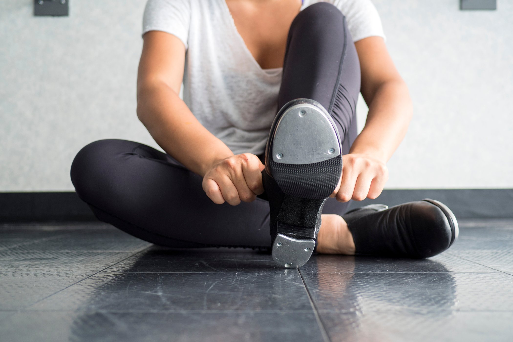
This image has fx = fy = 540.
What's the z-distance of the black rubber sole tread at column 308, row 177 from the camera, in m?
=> ~0.683 metres
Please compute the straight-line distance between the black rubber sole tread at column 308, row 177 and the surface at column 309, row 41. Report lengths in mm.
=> ~341 millimetres
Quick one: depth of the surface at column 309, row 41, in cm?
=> ~93.2 centimetres
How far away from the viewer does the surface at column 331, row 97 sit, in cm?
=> ~85.9 centimetres
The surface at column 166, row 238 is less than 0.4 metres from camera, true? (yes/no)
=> no
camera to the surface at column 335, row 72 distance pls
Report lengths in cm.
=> ~89.0 centimetres
